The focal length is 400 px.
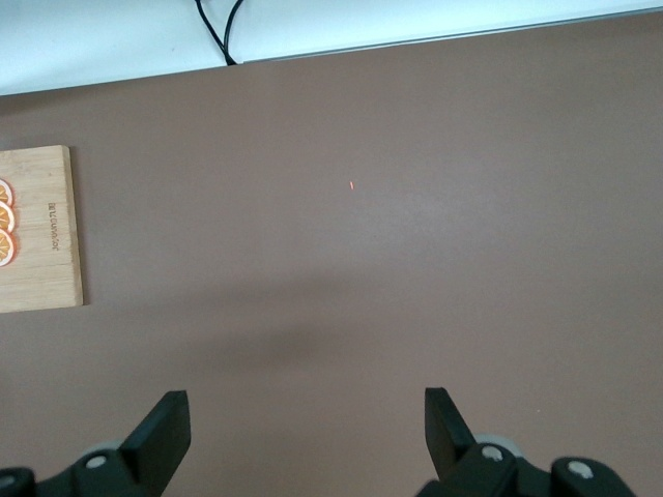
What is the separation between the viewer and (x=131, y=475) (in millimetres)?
100

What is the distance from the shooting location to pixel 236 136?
58.1cm

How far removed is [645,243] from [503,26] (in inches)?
14.27

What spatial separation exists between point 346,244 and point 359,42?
0.29 metres

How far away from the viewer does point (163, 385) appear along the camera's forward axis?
0.59 metres

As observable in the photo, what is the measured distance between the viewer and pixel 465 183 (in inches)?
22.17

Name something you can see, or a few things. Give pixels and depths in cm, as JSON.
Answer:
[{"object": "table", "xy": [308, 409], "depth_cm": 57.4}]

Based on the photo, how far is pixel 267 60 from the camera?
22.81 inches

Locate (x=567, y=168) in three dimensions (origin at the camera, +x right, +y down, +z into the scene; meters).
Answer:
(0.325, -0.114, 0.555)

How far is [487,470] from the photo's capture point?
0.10 metres

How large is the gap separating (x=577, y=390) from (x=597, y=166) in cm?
31.5

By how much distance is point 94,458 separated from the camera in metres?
0.10

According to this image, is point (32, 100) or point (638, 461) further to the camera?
point (32, 100)

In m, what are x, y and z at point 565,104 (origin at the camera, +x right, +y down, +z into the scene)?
(0.323, -0.205, 0.555)

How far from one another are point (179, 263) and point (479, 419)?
0.48m

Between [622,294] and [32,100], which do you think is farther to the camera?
[32,100]

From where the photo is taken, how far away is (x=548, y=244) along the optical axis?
1.827 ft
